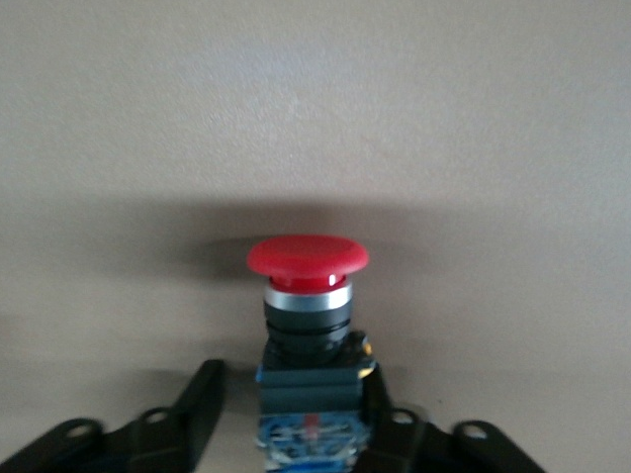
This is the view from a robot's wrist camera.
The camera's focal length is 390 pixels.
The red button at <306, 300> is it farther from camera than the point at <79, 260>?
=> No.
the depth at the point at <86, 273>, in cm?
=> 14.5
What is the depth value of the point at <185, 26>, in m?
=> 0.132
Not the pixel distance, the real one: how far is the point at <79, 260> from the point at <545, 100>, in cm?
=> 17.9
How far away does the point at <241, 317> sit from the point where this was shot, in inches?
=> 5.9
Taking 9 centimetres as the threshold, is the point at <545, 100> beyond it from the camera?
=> Yes.
